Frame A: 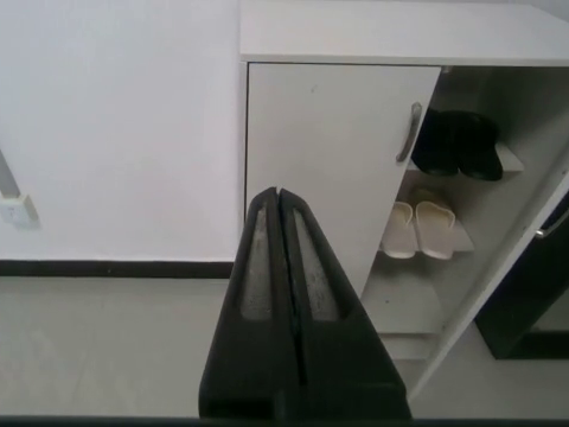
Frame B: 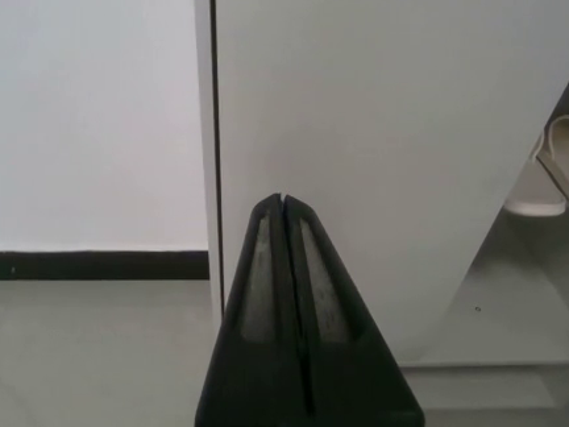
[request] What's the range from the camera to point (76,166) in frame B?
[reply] 535 mm
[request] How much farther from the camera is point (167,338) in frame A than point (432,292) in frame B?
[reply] 476 mm
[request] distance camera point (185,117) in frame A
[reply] 696 mm
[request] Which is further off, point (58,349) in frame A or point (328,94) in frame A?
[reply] Point (58,349) in frame A
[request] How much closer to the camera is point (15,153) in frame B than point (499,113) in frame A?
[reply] 159 mm
